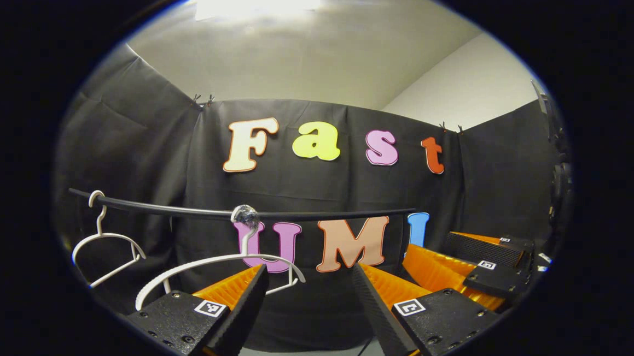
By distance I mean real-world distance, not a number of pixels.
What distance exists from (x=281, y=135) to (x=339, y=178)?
283 millimetres

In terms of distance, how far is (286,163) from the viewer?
62.0cm

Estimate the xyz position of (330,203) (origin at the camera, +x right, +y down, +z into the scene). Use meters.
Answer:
(0.047, 0.105, 0.618)

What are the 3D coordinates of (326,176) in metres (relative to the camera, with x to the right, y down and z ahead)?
(0.034, -0.006, 0.630)

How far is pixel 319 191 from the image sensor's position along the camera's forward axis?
620 millimetres

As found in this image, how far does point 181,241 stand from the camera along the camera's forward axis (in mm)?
488

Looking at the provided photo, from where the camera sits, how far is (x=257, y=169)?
60.4cm

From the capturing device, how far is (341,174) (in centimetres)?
64.0

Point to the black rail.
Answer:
[311, 215]

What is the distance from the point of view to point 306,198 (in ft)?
1.99

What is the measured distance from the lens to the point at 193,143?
0.59m

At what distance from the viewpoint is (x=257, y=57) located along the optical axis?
1.37 metres

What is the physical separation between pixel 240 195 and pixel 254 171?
0.11 m

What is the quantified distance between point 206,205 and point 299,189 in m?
0.36

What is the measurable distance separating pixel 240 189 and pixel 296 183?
0.667 ft
